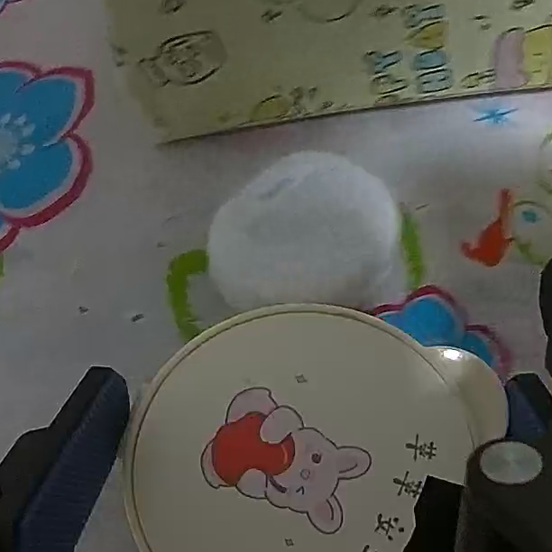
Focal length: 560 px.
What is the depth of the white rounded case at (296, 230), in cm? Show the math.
Actual span ≈ 5.2 cm
Endpoints: (208, 231), (402, 229)
Apparent span = sqrt((402 - 208)^2 + (231 - 229)^2) = 194 px
Depth = focal length * actual span / apparent span = 560 * 5.2 / 194 = 15.0 cm
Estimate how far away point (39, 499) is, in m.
0.069
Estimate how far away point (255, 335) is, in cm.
11.5
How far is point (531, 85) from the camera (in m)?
0.186
